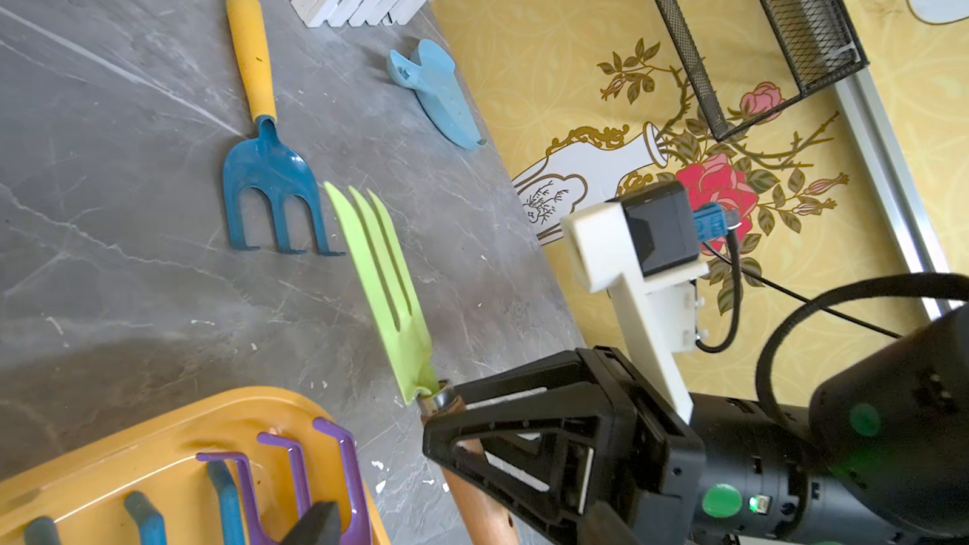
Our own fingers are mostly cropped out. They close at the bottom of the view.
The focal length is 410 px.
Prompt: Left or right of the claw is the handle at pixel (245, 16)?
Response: Left

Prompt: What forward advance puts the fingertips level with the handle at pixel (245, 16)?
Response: 31.0 cm

